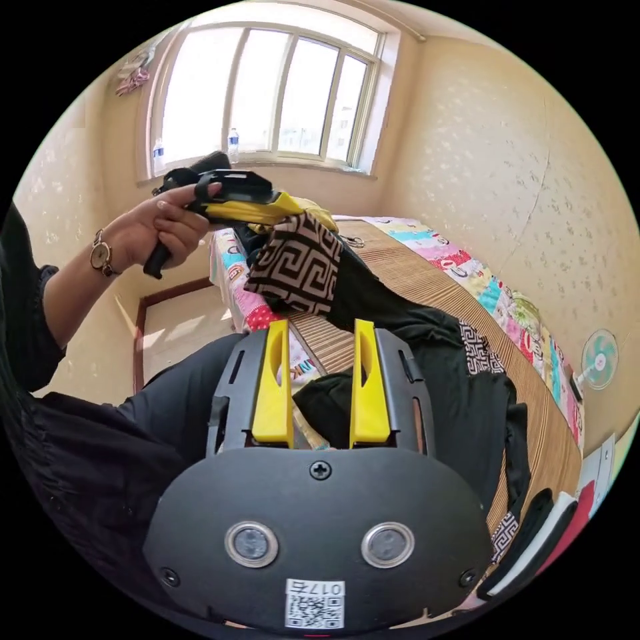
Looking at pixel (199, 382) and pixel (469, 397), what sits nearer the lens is pixel (199, 382).
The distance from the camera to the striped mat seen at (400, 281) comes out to 67.3 cm.
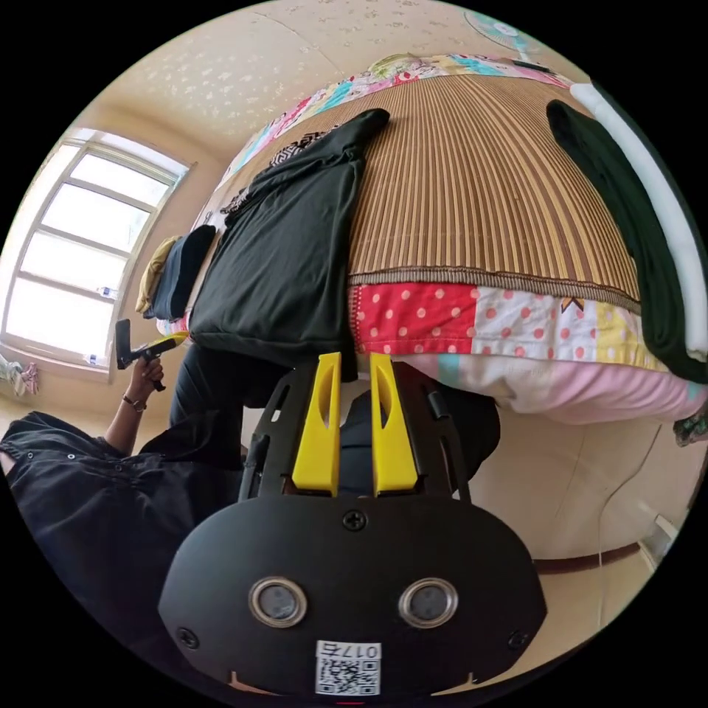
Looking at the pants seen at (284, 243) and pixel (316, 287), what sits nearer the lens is pixel (316, 287).
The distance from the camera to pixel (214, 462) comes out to 40.0 cm.
